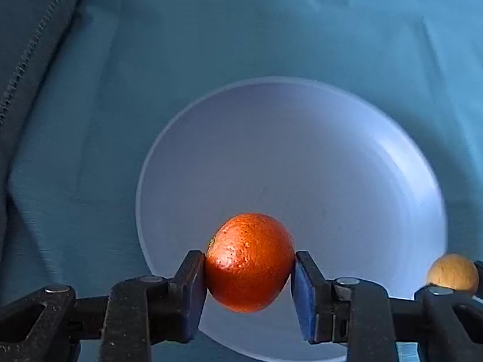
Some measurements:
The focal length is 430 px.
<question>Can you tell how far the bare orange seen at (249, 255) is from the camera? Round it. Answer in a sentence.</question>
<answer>The range from the camera to the bare orange seen at (249, 255) is 13 centimetres.</answer>
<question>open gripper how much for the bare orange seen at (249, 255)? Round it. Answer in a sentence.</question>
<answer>For the bare orange seen at (249, 255), the width is 3 centimetres.</answer>
